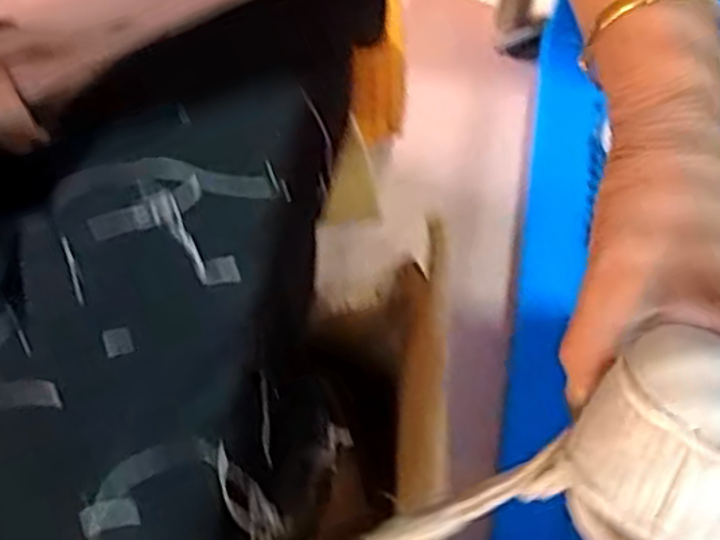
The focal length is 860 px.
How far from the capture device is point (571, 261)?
0.732 m

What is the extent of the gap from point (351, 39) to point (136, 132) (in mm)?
147

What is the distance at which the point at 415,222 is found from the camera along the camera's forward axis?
2.601 feet

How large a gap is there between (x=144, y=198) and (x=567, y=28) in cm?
60.4

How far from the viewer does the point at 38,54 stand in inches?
13.97

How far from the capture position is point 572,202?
0.759 metres

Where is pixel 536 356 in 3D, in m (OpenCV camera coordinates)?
(0.144, 0.070, 0.699)

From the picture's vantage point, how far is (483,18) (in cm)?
85.8

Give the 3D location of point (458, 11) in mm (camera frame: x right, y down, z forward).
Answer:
(99, -260, 859)

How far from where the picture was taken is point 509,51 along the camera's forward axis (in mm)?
853

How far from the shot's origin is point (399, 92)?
0.546 metres

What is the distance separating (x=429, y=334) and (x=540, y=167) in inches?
15.17

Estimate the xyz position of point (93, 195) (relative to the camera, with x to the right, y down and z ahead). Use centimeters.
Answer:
(-10.6, -3.0, 34.5)

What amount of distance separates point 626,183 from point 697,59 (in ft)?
0.172

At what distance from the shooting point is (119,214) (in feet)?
1.068

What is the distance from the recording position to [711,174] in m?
0.296

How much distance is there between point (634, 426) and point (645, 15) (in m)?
0.153
